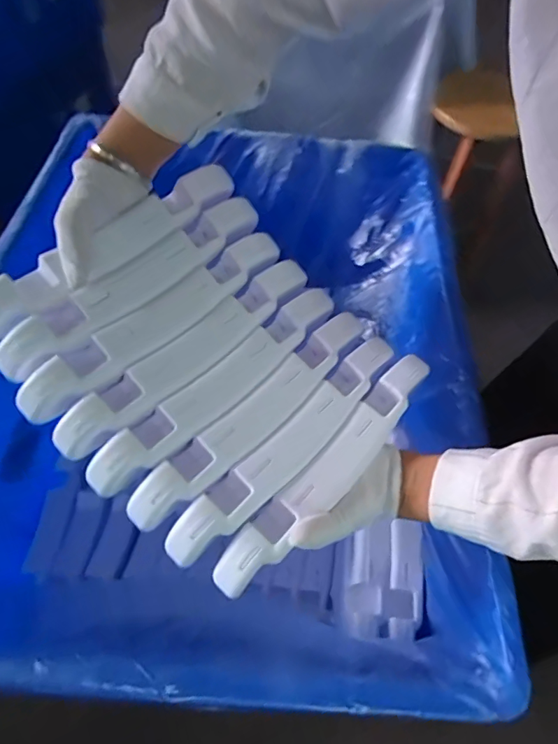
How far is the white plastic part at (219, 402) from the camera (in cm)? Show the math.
Opposite edges: (91, 486), (330, 302)
Actual span: about 25.7 cm
Span in the image = sqrt((330 - 91)^2 + (486 - 302)^2) = 302 px
Focal length: about 450 px
Distance = focal length * actual span / span in the image = 450 * 25.7 / 302 = 38.3 cm
